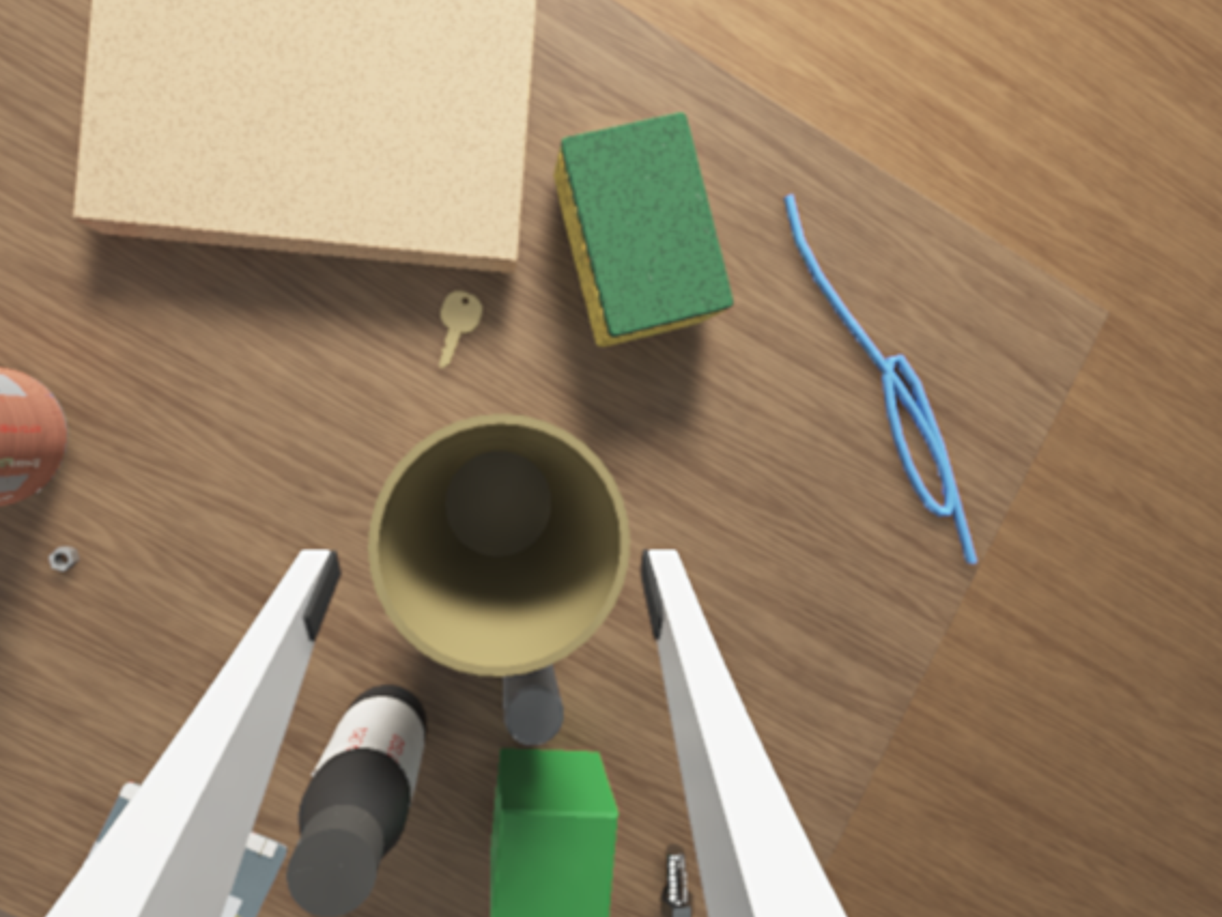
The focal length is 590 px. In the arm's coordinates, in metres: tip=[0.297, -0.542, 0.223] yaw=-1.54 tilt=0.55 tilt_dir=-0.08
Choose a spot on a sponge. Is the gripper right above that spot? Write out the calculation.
Sponge: pixel (642, 229)
Spot straight below the gripper: (492, 488)
Error right in the picture ≈ 0.070 m
Error up in the picture ≈ 0.124 m
Picture right, in the arm's axes = (cos(yaw), sin(yaw)) = (cos(-1.54), sin(-1.54)) = (0.031, -1.000)
Picture up, in the arm's axes = (-sin(yaw), cos(yaw)) = (1.000, 0.031)
Move = error right * picture right + error up * picture up = 0.070 * (0.031, -1.000) + 0.124 * (1.000, 0.031) = (0.126, -0.066) m
New position = tip + move = (0.297, -0.542) + (0.126, -0.066) = (0.423, -0.608) m
Length of the move = sqrt(0.126^2 + (-0.066)^2) = 0.142 m
Lined up (within 0.02 m)? 0.142 >= 0.02, so no
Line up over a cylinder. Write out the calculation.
Cylinder: pixel (532, 704)
Spot straight below the gripper: (492, 488)
Error right in the picture ≈ 0.018 m
Error up in the picture ≈ -0.090 m
Picture right, in the arm's axes = (cos(yaw), sin(yaw)) = (cos(-1.54), sin(-1.54)) = (0.031, -1.000)
Picture up, in the arm's axes = (-sin(yaw), cos(yaw)) = (1.000, 0.031)
Move = error right * picture right + error up * picture up = 0.018 * (0.031, -1.000) + (-0.090) * (1.000, 0.031) = (-0.089, -0.021) m
New position = tip + move = (0.297, -0.542) + (-0.089, -0.021) = (0.208, -0.563) m
Length of the move = sqrt((-0.089)^2 + (-0.021)^2) = 0.091 m
Lined up before the move (within 0.02 m)? 0.091 >= 0.02, so no
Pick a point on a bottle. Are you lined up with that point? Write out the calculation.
Bottle: pixel (358, 801)
Spot straight below the gripper: (492, 488)
Error right in the picture ≈ -0.048 m
Error up in the picture ≈ -0.108 m
Picture right, in the arm's axes = (cos(yaw), sin(yaw)) = (cos(-1.54), sin(-1.54)) = (0.031, -1.000)
Picture up, in the arm's axes = (-sin(yaw), cos(yaw)) = (1.000, 0.031)
Move = error right * picture right + error up * picture up = -0.048 * (0.031, -1.000) + (-0.108) * (1.000, 0.031) = (-0.109, 0.045) m
New position = tip + move = (0.297, -0.542) + (-0.109, 0.045) = (0.188, -0.497) m
Length of the move = sqrt((-0.109)^2 + 0.045^2) = 0.118 m
Lined up (within 0.02 m)? 0.118 >= 0.02, so no
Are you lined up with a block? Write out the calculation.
Block: pixel (551, 842)
Spot straight below the gripper: (492, 488)
Error right in the picture ≈ 0.026 m
Error up in the picture ≈ -0.150 m
Picture right, in the arm's axes = (cos(yaw), sin(yaw)) = (cos(-1.54), sin(-1.54)) = (0.031, -1.000)
Picture up, in the arm's axes = (-sin(yaw), cos(yaw)) = (1.000, 0.031)
Move = error right * picture right + error up * picture up = 0.026 * (0.031, -1.000) + (-0.150) * (1.000, 0.031) = (-0.149, -0.031) m
New position = tip + move = (0.297, -0.542) + (-0.149, -0.031) = (0.148, -0.573) m
Length of the move = sqrt((-0.149)^2 + (-0.031)^2) = 0.152 m
Lined up (within 0.02 m)? 0.152 >= 0.02, so no
